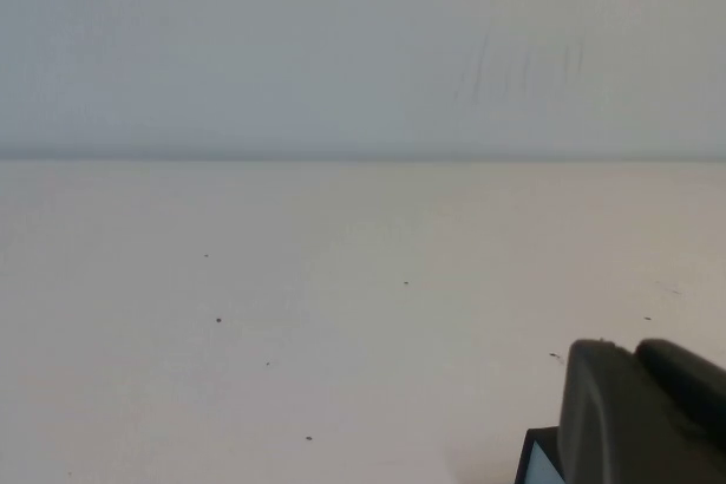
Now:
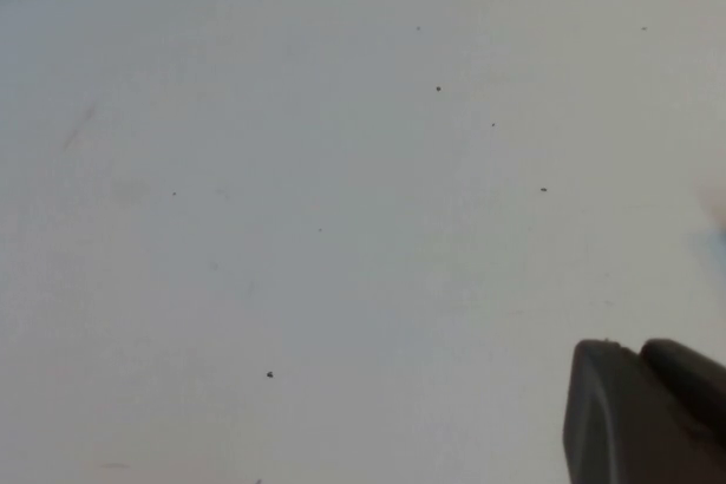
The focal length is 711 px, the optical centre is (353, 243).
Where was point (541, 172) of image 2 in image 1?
[319, 446]
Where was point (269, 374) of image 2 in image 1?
out of view
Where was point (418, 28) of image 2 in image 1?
[216, 284]
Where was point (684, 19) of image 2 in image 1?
[446, 304]
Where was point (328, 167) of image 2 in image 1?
[105, 426]
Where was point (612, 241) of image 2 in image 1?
out of view
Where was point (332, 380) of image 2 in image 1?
out of view
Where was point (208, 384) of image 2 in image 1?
out of view
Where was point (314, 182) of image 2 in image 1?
[87, 443]
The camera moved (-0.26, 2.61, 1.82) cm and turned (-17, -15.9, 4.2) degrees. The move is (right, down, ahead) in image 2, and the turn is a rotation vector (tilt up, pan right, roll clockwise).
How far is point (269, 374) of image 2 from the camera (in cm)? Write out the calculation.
In image 1: out of view, so can't triangulate
Estimated depth ≈ 30.1 cm
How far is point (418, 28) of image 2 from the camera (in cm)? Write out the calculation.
In image 1: (216, 284)
Lens distortion: small
Without the rotation = (216, 284) rotated by (17, 15.9, -4.2) degrees = (411, 72)
Parallax in y = 72 − 28 = 44 px
Pixels from centre = 72 − 243 = -171 px
Depth = (focal length × move down − pixels from centre × move ahead) ÷ parallax = (711 × 2.61 − (-171) × 1.82) ÷ 44 = (1855.71 − (-311.22)) ÷ 44 = 2166.93 ÷ 44 = 49.2 cm
